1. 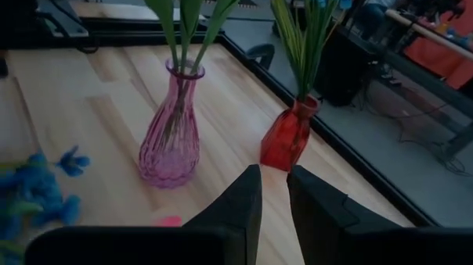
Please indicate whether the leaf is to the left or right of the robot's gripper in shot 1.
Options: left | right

left

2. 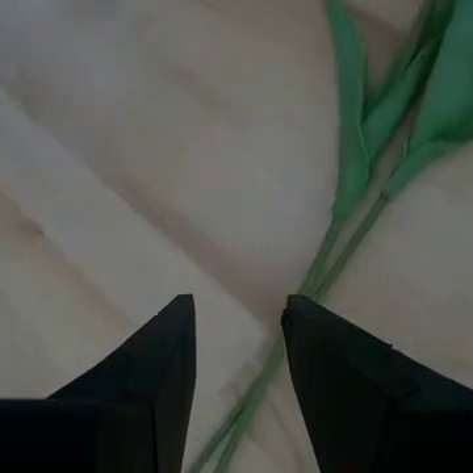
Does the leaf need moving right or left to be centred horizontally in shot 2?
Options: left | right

left

